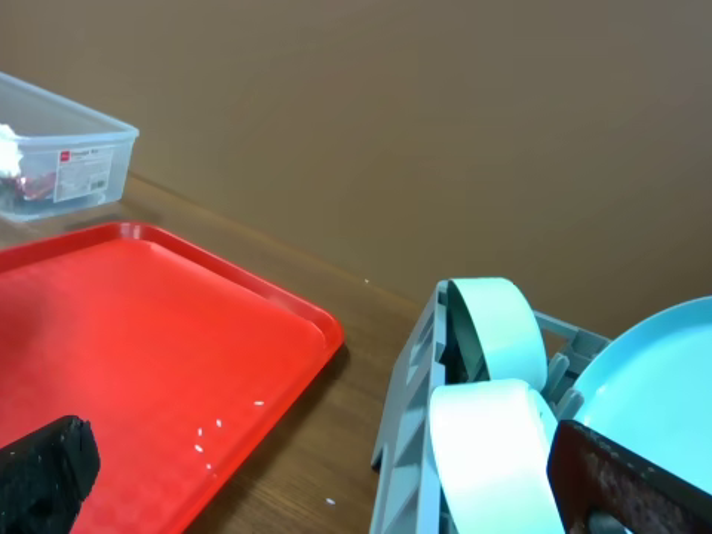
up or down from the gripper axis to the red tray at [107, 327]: down
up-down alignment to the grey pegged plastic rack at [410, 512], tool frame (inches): 5 down
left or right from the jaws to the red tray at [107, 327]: left
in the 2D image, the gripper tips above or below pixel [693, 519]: above
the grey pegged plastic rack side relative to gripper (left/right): right
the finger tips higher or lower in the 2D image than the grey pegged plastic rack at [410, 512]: higher
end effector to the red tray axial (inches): 11
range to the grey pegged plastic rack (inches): 9
